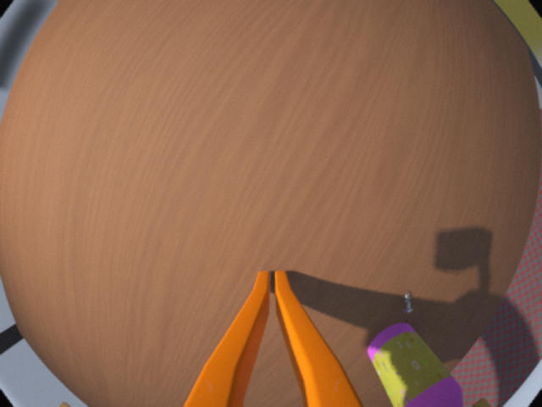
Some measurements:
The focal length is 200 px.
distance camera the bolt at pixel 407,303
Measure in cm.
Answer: Approximately 13.8 centimetres.
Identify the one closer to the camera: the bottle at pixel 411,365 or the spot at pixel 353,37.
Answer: The bottle at pixel 411,365.
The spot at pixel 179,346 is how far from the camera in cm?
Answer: Approximately 15.6 centimetres.
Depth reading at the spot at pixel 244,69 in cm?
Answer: Approximately 12.8 centimetres.
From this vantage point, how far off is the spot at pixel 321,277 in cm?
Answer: Approximately 14.3 centimetres.
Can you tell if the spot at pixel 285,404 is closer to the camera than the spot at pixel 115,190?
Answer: No.
